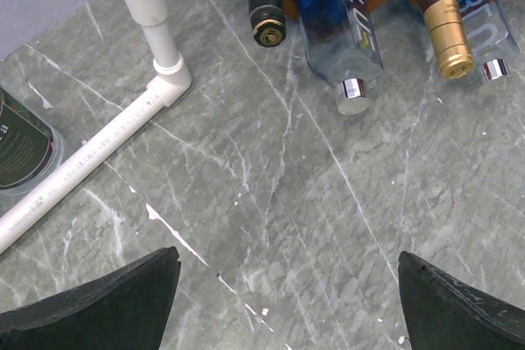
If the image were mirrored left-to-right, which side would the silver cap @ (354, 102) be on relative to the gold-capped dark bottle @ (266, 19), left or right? left
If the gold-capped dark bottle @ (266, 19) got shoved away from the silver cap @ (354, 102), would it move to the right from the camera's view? no
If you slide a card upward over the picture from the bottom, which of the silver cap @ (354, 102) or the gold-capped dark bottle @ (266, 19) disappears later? the gold-capped dark bottle
